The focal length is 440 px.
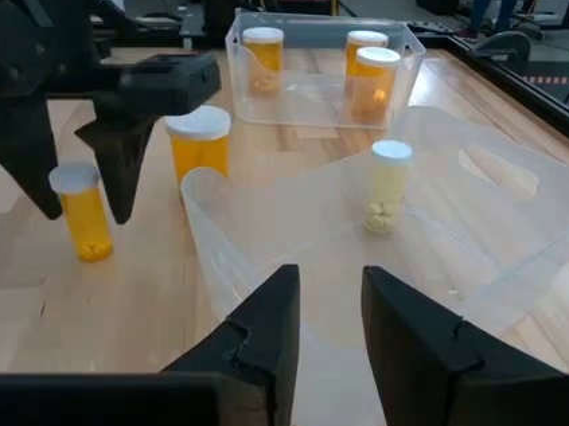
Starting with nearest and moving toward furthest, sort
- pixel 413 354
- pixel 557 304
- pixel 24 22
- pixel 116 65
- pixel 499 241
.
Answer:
pixel 413 354, pixel 24 22, pixel 116 65, pixel 557 304, pixel 499 241

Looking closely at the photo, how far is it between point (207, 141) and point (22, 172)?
0.114 metres

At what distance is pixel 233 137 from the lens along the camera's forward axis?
0.440 meters

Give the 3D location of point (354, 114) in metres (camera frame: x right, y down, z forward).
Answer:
(0.075, -0.105, 0.464)

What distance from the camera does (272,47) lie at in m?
0.491

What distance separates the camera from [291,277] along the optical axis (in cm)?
9.7

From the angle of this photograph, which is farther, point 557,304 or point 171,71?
point 557,304

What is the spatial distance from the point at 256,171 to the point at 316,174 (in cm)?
10.1

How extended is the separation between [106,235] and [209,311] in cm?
9.0

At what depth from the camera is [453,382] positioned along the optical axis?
0.060 m

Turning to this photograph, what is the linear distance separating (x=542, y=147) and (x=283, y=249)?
32.8 centimetres

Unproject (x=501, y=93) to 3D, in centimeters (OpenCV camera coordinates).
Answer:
(29.4, -16.2, 58.1)

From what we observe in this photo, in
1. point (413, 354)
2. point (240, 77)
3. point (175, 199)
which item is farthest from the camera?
point (240, 77)

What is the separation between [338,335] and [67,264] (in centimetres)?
17.8

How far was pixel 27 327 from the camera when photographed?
243 mm

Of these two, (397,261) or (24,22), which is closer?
(24,22)

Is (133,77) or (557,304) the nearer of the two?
(133,77)

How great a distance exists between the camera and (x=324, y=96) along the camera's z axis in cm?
45.3

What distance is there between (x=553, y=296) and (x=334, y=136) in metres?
0.252

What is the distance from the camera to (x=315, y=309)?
26.3 cm

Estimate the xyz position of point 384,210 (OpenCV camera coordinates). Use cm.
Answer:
(7.2, -0.2, 31.5)

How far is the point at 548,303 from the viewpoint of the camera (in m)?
0.275

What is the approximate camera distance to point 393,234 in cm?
32.5
